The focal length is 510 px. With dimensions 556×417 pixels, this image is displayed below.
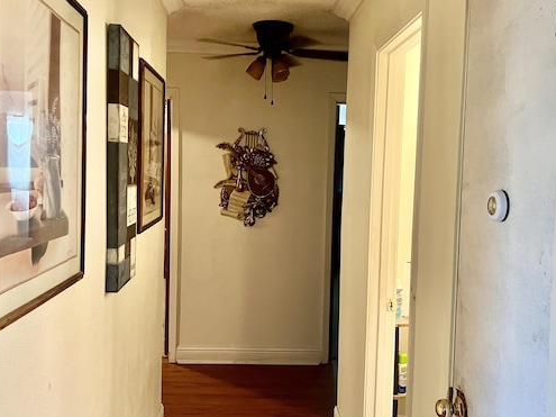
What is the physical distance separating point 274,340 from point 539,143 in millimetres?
3186

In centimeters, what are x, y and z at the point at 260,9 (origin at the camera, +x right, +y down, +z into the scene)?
(-10, -113, 285)

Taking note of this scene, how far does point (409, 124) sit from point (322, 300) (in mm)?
1720

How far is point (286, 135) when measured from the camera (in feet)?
12.1

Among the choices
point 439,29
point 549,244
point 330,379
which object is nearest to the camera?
point 549,244

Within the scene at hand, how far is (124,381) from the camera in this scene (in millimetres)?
1928

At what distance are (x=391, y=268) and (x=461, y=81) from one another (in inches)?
43.5

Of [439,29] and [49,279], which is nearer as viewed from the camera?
[49,279]

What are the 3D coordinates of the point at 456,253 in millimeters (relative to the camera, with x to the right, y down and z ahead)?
(449, 113, 1285)

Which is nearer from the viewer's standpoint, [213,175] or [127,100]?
[127,100]

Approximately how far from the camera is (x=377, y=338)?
2.22 m

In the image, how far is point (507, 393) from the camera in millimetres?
1023

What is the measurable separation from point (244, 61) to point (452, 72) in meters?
2.49

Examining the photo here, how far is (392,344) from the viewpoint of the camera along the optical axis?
7.32 ft

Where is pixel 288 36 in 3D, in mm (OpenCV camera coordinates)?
(66, -1129, 3308)

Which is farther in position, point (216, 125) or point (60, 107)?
point (216, 125)

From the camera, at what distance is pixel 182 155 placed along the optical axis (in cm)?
366

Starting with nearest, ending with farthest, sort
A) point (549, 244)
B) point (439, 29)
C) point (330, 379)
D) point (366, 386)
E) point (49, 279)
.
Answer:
point (549, 244) < point (49, 279) < point (439, 29) < point (366, 386) < point (330, 379)

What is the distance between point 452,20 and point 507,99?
0.43 meters

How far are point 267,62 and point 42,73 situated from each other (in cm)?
265

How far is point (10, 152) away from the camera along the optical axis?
0.91 m

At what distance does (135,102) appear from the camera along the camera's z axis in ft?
6.00

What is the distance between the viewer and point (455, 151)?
1.32 m
